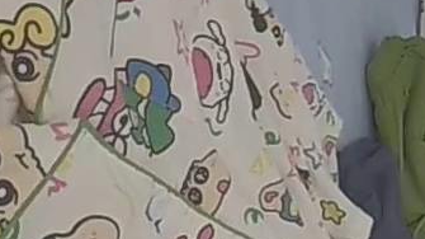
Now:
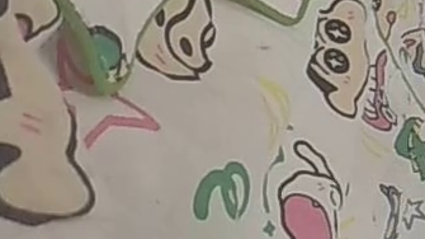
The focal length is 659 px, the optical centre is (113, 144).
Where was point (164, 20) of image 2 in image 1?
out of view
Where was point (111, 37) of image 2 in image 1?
out of view
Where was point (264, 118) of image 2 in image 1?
out of view
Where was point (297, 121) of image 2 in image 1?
out of view
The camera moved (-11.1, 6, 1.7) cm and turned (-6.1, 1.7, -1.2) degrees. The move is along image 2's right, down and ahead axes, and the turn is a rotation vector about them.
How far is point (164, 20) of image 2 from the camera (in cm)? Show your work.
Same point in image 1: out of view, so can't triangulate
Depth ≈ 16.0 cm
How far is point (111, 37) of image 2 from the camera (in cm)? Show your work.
Same point in image 1: out of view, so can't triangulate
Depth ≈ 11.8 cm
